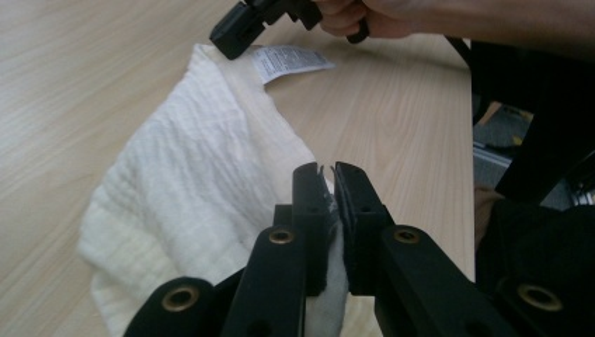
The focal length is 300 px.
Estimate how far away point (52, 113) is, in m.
0.208
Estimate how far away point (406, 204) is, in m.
0.210
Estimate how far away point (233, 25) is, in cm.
23.0
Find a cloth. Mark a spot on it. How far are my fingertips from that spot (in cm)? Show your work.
Where the fingertips would meet: pixel (325, 186), depth ≈ 11.2 cm
Cloth: pixel (191, 190), depth ≈ 15.8 cm
Forward = object depth − fingertip depth = 15.8 − 11.2 = 4.6 cm
Right of the fingertips ≈ -6.5 cm
Down from the fingertips ≈ 0.5 cm
Distance = √(forward² + right² + down²) = √(4.6² + (-6.5)² + 0.5²) = 8.0 cm
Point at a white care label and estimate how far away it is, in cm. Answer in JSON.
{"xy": [279, 59], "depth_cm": 28.0}
